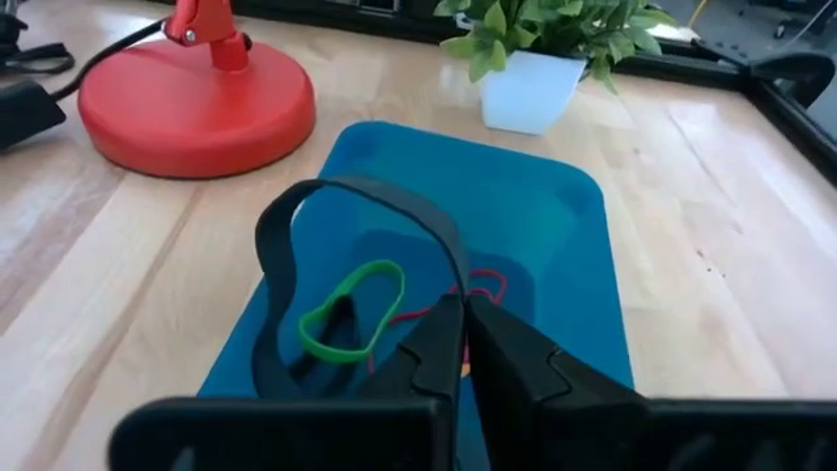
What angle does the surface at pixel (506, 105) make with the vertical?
15°
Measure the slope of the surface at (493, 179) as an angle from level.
87°
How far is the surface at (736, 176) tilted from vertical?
90°
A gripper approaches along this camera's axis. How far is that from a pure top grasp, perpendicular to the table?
43°
